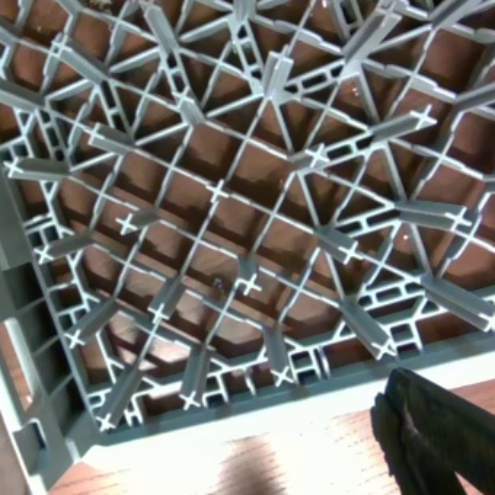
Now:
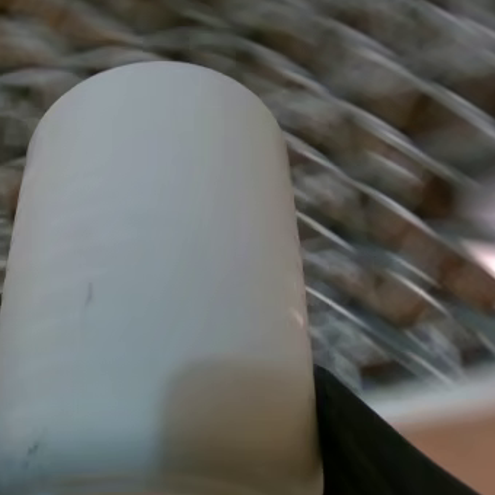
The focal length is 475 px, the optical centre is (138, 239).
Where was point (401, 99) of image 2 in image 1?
[438, 48]
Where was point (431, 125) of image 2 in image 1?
[477, 69]
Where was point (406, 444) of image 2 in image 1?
on the gripper
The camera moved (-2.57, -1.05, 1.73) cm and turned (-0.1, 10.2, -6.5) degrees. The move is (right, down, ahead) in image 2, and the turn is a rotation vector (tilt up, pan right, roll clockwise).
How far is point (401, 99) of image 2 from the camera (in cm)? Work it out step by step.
In image 1: (438, 48)
Lens distortion: small
With the camera's turn undone = (438, 48) rotated by (0.1, -10.2, 6.5) degrees = (348, 92)
Disparity in x = 348 - 401 = -53 px
Pixels from centre = 348 - 138 = 210 px
Depth = (focal length * move right - pixels from centre * move ahead) / disparity = (475 * (-2.57) - 210 * 1.73) / (-53) = (-1220.75 - 363.3) / (-53) = -1584.05 / (-53) = 29.9 cm
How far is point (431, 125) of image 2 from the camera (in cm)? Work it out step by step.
In image 1: (477, 69)
Lens distortion: small
With the camera's turn undone = (477, 69) rotated by (0.1, -10.2, 6.5) degrees = (378, 116)
Disparity in x = 378 - 431 = -53 px
Pixels from centre = 378 - 138 = 240 px
Depth = (focal length * move right - pixels from centre * move ahead) / disparity = (475 * (-2.57) - 240 * 1.73) / (-53) = (-1220.75 - 415.2) / (-53) = -1635.95 / (-53) = 30.9 cm
